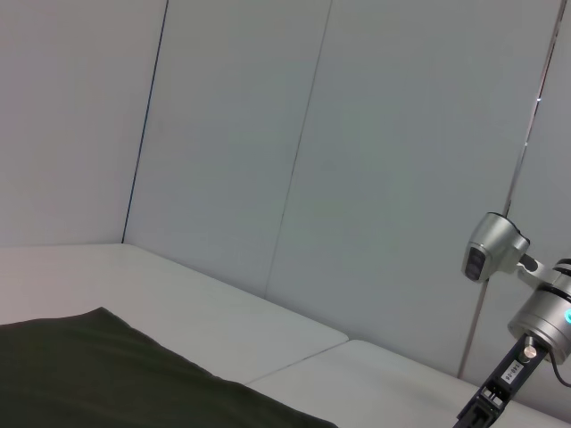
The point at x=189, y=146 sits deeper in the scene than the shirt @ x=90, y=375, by 0.54 m.
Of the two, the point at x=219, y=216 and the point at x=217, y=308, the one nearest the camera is the point at x=217, y=308.
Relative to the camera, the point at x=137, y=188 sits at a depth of 1.19 m.
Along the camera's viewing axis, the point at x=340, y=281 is 0.95 m out.
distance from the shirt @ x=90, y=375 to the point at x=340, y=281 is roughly 0.48 m
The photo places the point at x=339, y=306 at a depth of 0.95 m.
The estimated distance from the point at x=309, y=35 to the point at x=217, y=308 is 0.51 m.
